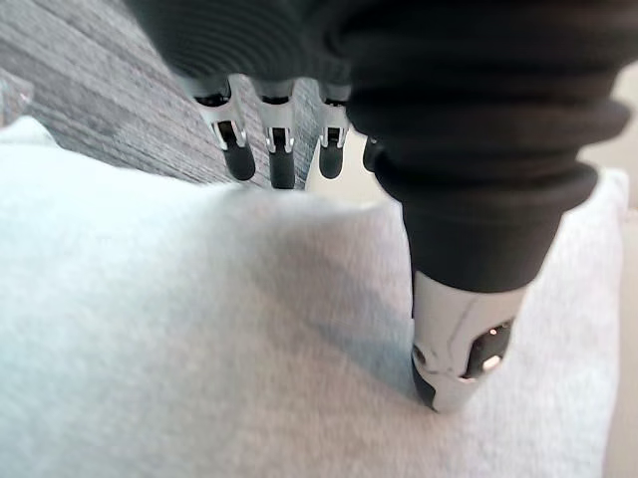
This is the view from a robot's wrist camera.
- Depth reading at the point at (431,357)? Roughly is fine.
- About 0.08 meters.
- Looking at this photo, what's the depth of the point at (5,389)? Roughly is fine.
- About 0.11 meters.
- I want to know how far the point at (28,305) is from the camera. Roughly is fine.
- About 0.13 meters.
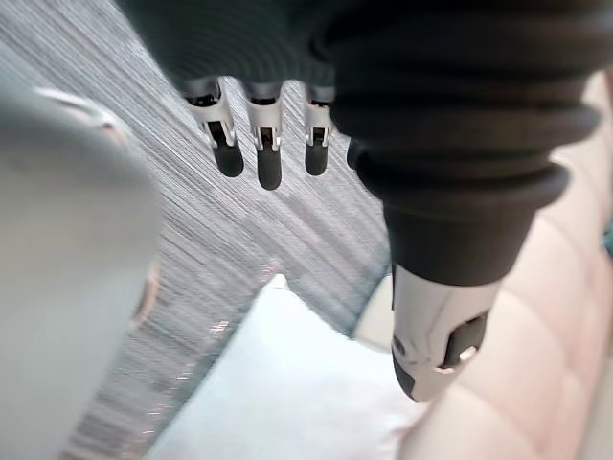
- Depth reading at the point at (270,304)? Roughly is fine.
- About 0.61 meters.
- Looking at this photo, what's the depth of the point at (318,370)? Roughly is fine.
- About 0.49 meters.
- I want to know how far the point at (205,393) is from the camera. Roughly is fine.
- About 0.54 meters.
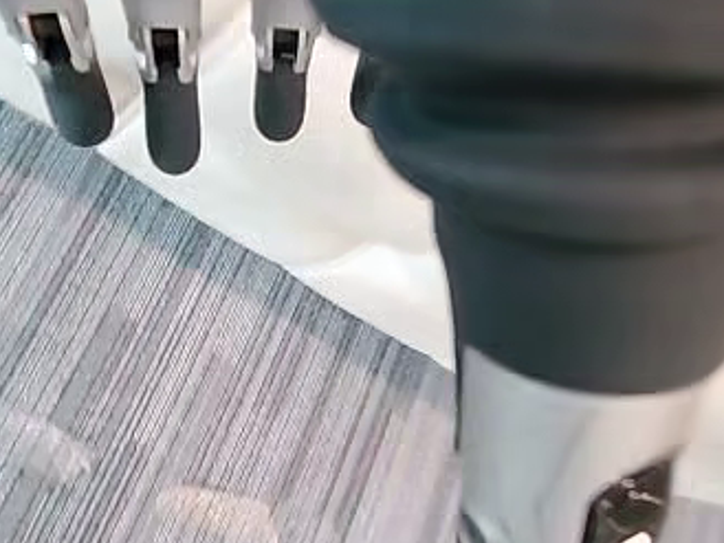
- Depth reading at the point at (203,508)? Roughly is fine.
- About 0.63 meters.
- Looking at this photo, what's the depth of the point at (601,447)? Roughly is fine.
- About 0.07 meters.
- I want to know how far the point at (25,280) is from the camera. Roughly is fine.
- About 0.55 meters.
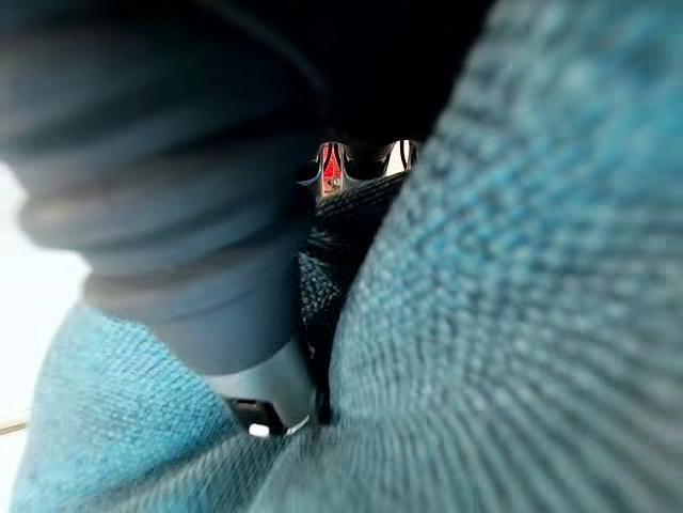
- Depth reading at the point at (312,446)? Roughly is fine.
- About 0.09 meters.
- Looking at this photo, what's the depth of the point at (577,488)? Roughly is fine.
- About 0.04 meters.
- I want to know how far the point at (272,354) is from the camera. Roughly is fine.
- About 0.08 meters.
